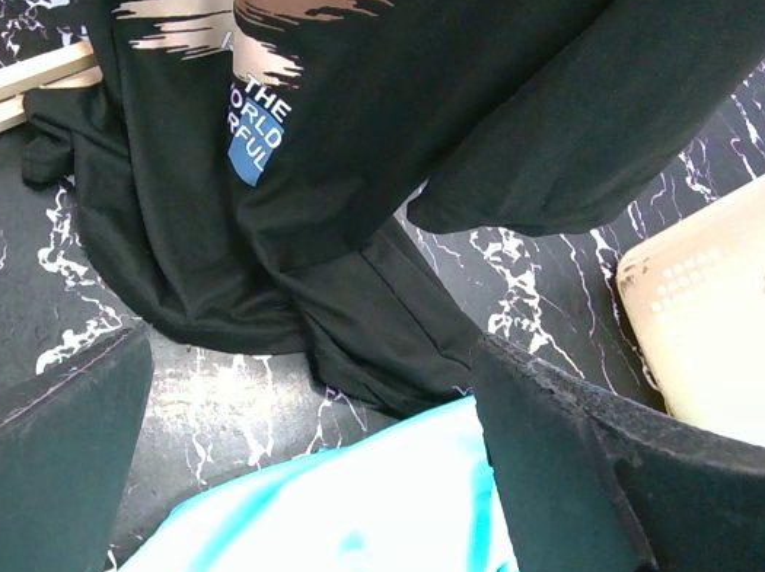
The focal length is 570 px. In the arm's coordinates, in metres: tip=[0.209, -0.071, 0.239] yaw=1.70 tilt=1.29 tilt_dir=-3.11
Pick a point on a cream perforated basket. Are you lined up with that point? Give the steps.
Cream perforated basket: at (707, 287)
Where the gripper would land, going straight down: (195, 437)
Offset right in the picture ≈ 0.342 m
Offset up in the picture ≈ 0.107 m
Picture right, in the arm's axes = (cos(yaw), sin(yaw)) = (cos(1.70), sin(1.70)) = (-0.129, 0.992)
Picture up, in the arm's axes = (-sin(yaw), cos(yaw)) = (-0.992, -0.129)
Move = offset right · picture right + offset up · picture up = 0.342 · (-0.129, 0.992) + 0.107 · (-0.992, -0.129) = (-0.150, 0.325) m
New position = tip + move = (0.209, -0.071) + (-0.150, 0.325) = (0.059, 0.254) m
Length of the move = √((-0.150)² + 0.325²) = 0.358 m
Lined up (within 0.02 m)? 0.358 ≥ 0.02, so no
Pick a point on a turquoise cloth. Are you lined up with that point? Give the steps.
Turquoise cloth: at (386, 523)
Where the gripper would land, going straight down: (195, 437)
Offset right in the picture ≈ 0.109 m
Offset up in the picture ≈ -0.047 m
Picture right, in the arm's axes = (cos(yaw), sin(yaw)) = (cos(1.70), sin(1.70)) = (-0.129, 0.992)
Picture up, in the arm's axes = (-sin(yaw), cos(yaw)) = (-0.992, -0.129)
Move = offset right · picture right + offset up · picture up = 0.109 · (-0.129, 0.992) + (-0.047) · (-0.992, -0.129) = (0.033, 0.114) m
New position = tip + move = (0.209, -0.071) + (0.033, 0.114) = (0.242, 0.043) m
Length of the move = √(0.033² + 0.114²) = 0.119 m
Lined up (within 0.02 m)? 0.119 ≥ 0.02, so no
